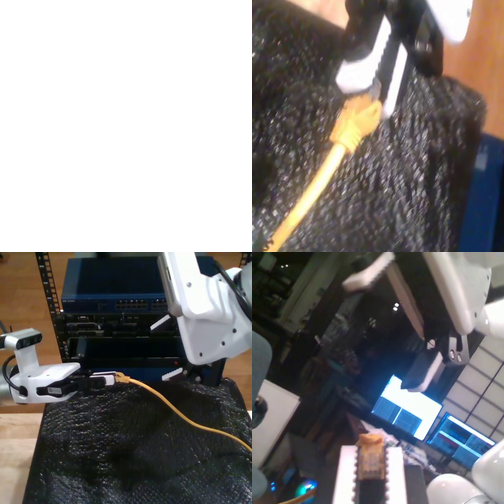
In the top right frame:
The spot at 481,9 is further than the spot at 323,19 by how much, in centimetres? A rough figure will do.
=> 124
Tell me how far into the scene the spot at 256,76 sits, measured from the camera. In centimetres, please. A rough figure will do.
=> 49
How far away does the spot at 355,248 sit from the point where this was shot, in centimetres? A rough figure will do.
=> 50
Estimate the camera's range to the spot at 312,61. In centimetres, please. A rough figure will do.
=> 52
the depth at the spot at 252,173, in centimetres? A rough figure will do.
=> 47
The spot at 258,13 — depth, in centimetres? A rough figure will do.
=> 51
